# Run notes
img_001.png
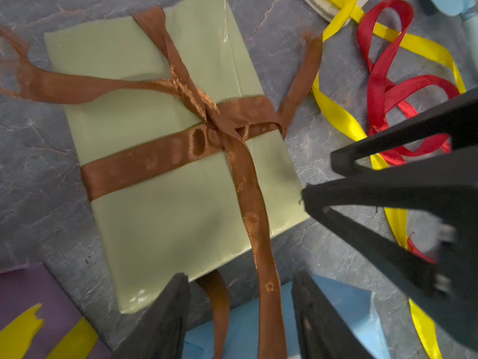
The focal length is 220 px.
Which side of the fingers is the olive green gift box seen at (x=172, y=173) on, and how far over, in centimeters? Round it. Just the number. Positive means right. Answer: -4
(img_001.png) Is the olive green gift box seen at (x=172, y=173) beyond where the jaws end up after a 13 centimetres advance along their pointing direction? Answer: No.
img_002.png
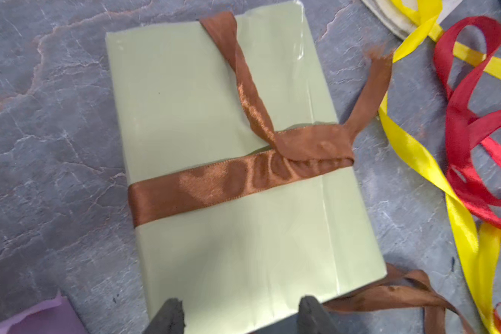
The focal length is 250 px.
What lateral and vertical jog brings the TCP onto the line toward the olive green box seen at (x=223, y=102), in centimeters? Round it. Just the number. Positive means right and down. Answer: -1, -5
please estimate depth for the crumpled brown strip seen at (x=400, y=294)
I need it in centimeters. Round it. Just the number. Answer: 21
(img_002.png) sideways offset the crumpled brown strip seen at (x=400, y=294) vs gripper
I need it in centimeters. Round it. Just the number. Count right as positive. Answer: 13
